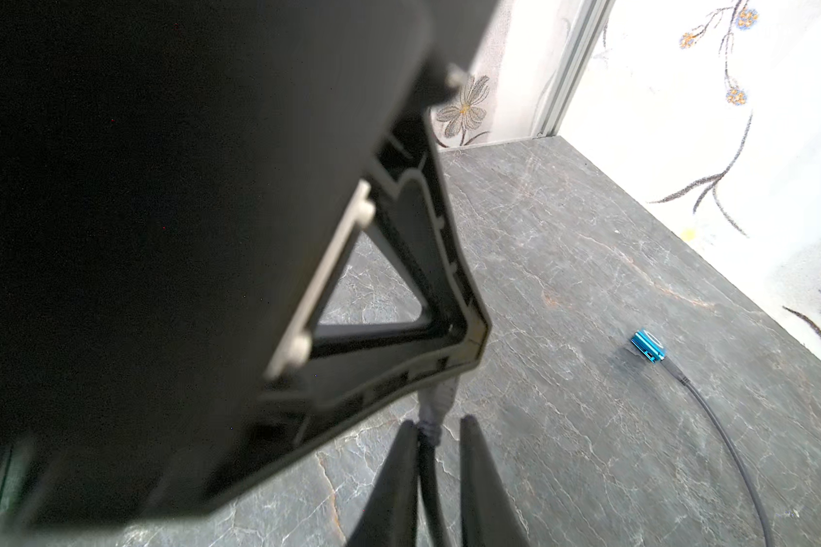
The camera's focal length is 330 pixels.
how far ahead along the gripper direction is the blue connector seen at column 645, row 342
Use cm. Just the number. 19.7
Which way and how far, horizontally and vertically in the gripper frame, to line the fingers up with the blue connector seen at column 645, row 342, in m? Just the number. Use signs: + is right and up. 0.209, -0.143
